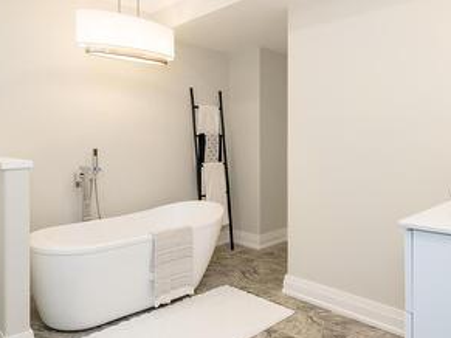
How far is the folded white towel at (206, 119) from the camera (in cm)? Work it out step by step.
Edge pixels: (207, 104), (207, 134)
Real size ~ 34.0 cm
Apparent size = 134 - 104 = 30 px
Focal length ~ 360 px
Distance = focal length * real size / apparent size = 360 * 34.0 / 30 = 408.0 cm
